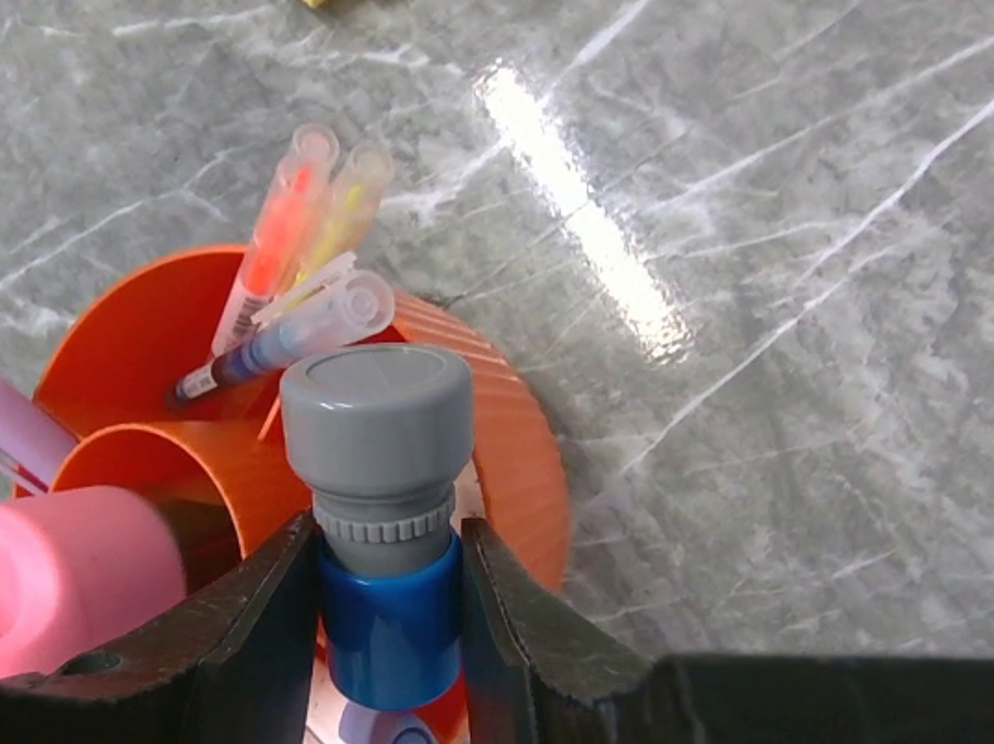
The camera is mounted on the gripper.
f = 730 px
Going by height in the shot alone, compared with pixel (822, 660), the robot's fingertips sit higher.
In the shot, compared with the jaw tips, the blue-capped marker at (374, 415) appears higher.
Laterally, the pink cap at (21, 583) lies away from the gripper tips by 0.062 m left.
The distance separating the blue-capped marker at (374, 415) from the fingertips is 0.044 m.
